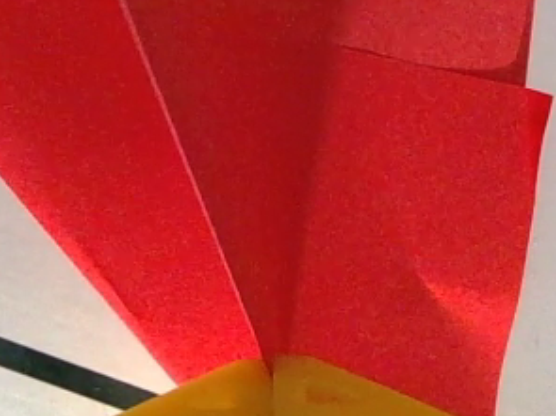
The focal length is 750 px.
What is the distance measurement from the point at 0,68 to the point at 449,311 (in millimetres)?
76

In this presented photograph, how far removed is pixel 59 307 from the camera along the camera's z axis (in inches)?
4.38

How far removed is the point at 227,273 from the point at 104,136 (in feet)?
0.088

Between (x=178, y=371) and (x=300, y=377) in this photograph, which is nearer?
(x=300, y=377)

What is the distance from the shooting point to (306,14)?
108 millimetres

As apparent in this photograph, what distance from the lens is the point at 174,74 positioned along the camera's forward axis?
107 mm

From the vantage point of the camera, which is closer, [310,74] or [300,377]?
[300,377]

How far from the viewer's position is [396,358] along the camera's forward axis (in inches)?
4.52

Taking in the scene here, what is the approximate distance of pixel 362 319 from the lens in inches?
4.48

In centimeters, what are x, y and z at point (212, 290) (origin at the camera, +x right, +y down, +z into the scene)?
(-1.0, 1.2, 11.1)

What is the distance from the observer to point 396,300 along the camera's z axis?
0.114 meters

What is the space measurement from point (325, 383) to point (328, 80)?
0.149 ft

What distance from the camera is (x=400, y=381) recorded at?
0.115m

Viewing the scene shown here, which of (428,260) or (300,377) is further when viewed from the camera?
(428,260)

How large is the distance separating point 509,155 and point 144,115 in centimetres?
5.6

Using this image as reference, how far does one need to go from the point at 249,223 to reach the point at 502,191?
0.039 meters

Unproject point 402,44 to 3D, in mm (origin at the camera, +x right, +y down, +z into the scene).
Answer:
(19, -25, 111)

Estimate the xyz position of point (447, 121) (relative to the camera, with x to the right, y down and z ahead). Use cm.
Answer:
(2.6, -1.3, 11.3)

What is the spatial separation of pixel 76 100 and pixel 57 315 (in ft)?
0.105

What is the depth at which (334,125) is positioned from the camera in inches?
4.34

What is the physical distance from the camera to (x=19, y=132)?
106 mm
